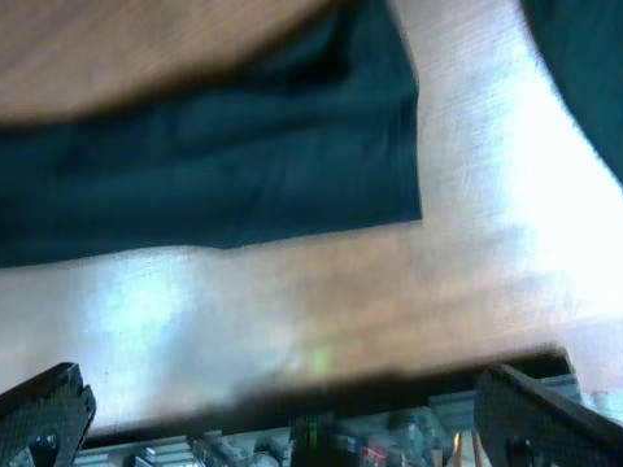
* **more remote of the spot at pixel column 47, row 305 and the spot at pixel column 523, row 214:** The spot at pixel column 47, row 305.
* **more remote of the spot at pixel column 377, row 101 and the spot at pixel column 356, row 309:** The spot at pixel column 356, row 309.
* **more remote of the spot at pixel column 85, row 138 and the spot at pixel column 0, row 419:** The spot at pixel column 85, row 138.
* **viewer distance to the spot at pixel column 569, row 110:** 0.202 m.
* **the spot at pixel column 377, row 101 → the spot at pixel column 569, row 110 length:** 0.088 m.
